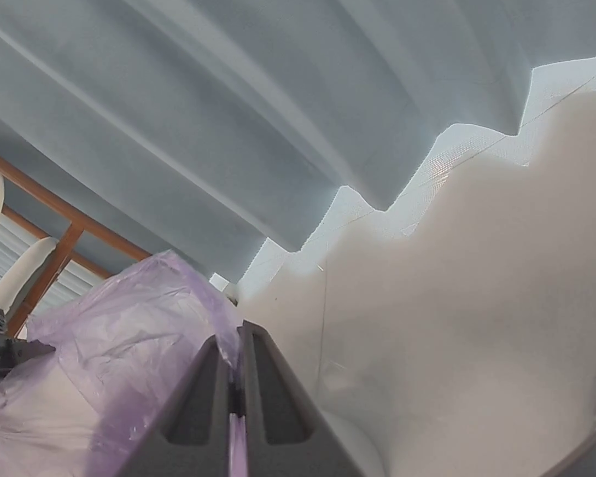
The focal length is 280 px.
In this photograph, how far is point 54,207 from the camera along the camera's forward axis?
41.2 centimetres

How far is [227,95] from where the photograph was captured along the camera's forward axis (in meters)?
0.385

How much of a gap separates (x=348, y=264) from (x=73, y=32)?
552mm

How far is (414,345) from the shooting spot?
0.318 m

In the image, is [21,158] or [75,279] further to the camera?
[75,279]

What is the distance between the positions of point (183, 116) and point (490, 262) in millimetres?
435

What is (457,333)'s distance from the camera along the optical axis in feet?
0.932

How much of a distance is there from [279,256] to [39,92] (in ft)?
1.888

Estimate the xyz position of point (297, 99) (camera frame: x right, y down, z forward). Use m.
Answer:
(0.004, -0.161, 0.308)

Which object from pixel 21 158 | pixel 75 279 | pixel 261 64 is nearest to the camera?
pixel 261 64

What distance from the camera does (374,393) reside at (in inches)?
12.80

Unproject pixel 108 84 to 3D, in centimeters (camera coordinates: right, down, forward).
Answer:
(-27.1, -21.9, 30.9)

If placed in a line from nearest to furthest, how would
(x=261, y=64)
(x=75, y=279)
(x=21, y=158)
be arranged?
(x=261, y=64), (x=21, y=158), (x=75, y=279)

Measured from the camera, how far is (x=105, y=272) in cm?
72.1

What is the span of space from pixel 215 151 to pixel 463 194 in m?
0.354

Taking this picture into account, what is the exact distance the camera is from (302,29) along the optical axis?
27.4 centimetres

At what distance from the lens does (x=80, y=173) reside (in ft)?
1.395

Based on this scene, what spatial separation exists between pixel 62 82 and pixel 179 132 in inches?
8.09

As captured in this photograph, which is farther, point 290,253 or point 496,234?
point 290,253

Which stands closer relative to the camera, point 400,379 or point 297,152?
point 400,379

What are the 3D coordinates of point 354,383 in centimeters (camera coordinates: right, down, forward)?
(7.6, 18.6, 35.5)

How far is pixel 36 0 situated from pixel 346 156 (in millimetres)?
516

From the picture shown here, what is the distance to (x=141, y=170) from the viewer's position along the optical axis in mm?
466
